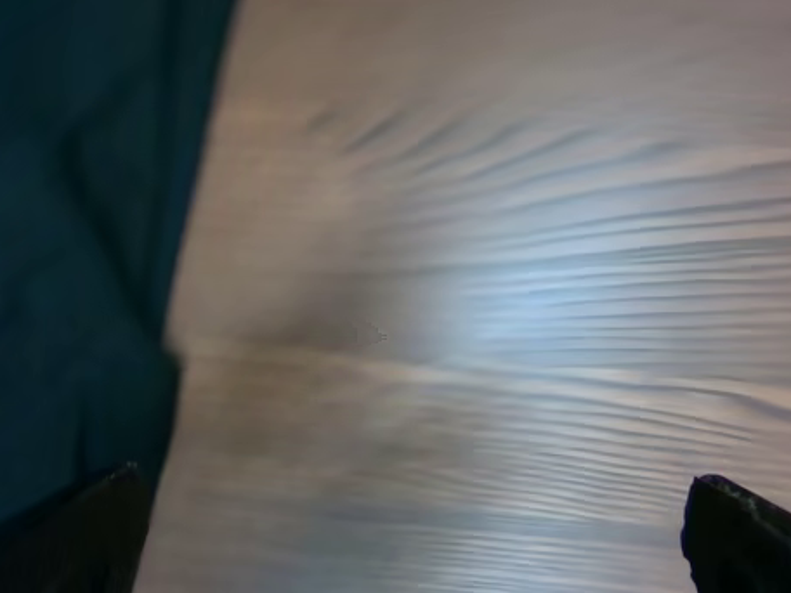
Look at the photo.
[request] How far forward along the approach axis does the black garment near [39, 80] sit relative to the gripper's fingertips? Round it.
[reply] 22 cm
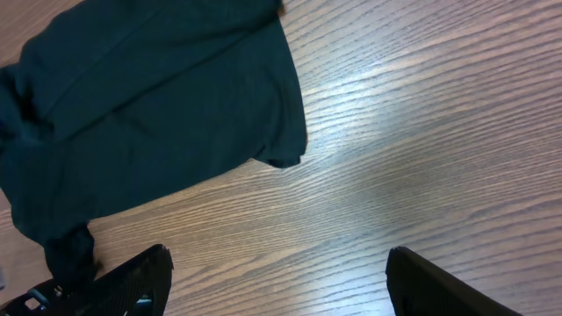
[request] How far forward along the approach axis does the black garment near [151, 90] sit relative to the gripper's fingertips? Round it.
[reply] 28 cm
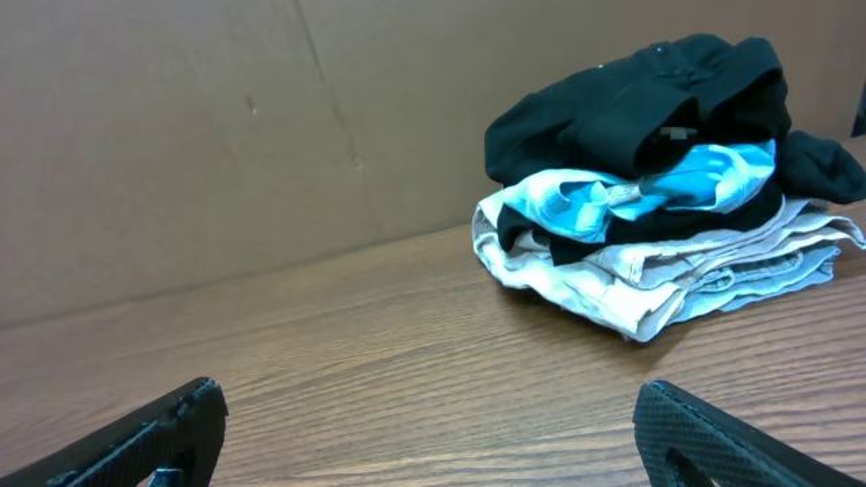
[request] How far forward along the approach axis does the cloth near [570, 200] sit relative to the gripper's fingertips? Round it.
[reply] 24 cm
